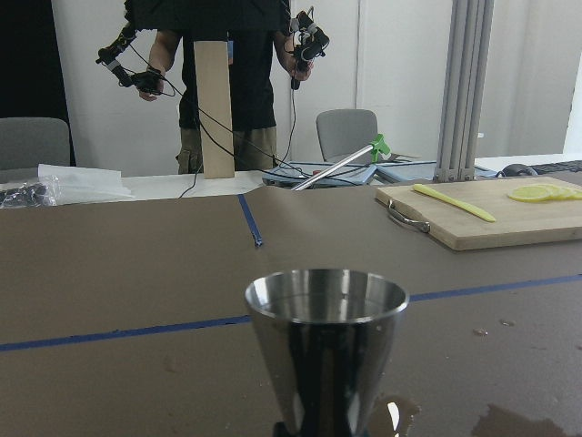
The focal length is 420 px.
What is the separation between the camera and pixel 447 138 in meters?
0.747

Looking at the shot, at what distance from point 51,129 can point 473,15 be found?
2.080m

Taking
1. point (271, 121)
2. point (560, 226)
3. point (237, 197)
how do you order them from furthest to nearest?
point (271, 121), point (237, 197), point (560, 226)

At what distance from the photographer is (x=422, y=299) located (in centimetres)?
37.5

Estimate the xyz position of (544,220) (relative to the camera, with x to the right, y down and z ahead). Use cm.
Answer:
(31.3, 0.0, 52.4)

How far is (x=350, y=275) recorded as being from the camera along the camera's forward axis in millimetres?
198

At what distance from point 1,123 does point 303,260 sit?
2.139 m

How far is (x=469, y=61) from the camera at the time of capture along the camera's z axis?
0.700 meters

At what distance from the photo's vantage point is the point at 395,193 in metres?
0.654

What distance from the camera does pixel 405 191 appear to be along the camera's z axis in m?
0.664

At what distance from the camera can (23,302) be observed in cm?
38.0

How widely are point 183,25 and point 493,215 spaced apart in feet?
3.268

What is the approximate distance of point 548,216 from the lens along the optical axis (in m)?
0.539

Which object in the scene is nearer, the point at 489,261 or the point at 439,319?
the point at 439,319

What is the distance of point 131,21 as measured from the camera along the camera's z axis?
3.815ft

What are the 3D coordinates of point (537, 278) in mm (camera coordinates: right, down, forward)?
(241, 56, 412)

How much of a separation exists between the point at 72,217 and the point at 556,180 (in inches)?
30.67

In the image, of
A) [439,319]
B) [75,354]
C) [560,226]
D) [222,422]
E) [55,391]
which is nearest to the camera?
[222,422]

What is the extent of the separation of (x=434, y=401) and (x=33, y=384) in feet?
0.846

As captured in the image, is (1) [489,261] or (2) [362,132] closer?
(1) [489,261]

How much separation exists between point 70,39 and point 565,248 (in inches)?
98.96

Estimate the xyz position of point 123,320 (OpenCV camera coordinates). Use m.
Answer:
(-0.140, 0.082, 0.351)

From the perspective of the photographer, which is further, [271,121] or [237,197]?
[271,121]
